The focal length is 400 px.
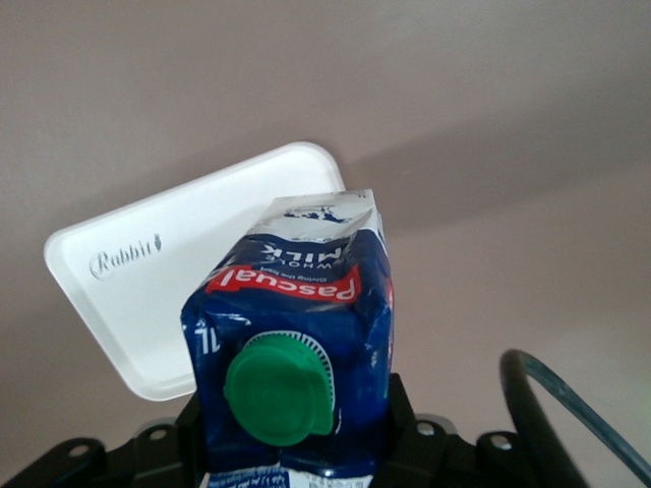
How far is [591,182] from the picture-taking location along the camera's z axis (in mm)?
368

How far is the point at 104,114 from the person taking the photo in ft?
1.132

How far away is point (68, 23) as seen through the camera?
1.051ft

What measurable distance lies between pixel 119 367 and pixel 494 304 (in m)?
0.414

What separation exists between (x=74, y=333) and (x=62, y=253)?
0.097 metres

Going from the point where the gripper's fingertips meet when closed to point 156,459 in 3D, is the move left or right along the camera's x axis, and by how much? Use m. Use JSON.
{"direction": "left", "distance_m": 0.033}

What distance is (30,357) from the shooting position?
436 millimetres

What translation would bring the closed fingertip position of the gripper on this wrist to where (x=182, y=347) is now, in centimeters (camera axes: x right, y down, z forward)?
(-14.7, 5.0, 26.1)

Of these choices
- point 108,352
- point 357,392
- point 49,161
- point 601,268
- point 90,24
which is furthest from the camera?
point 108,352

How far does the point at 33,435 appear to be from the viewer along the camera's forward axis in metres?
0.476

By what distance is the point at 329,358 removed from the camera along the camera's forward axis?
117 millimetres

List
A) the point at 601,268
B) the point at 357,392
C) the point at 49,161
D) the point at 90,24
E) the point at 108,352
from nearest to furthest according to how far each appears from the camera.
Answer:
the point at 357,392, the point at 90,24, the point at 49,161, the point at 601,268, the point at 108,352

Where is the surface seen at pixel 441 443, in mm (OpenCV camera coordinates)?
(31, 53, 105)

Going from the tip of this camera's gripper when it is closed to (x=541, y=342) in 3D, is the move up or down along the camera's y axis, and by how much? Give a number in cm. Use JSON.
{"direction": "down", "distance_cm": 4.7}

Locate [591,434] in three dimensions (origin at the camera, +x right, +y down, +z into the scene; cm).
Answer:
(32.2, 23.1, 47.7)

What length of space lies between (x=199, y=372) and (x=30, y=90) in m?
0.354

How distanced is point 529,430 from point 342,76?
307 mm

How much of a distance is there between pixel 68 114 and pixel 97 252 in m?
0.130

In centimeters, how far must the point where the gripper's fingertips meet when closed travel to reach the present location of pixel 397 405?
5.0

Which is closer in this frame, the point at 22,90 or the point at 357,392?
the point at 357,392

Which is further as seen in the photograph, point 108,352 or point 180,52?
point 108,352

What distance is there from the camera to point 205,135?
1.155 feet

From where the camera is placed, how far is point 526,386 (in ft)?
0.426

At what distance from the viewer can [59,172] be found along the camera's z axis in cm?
36.4

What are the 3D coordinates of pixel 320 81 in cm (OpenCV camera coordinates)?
(-0.6, -14.0, 33.6)

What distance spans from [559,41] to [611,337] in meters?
0.315

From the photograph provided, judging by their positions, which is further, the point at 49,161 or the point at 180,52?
the point at 49,161
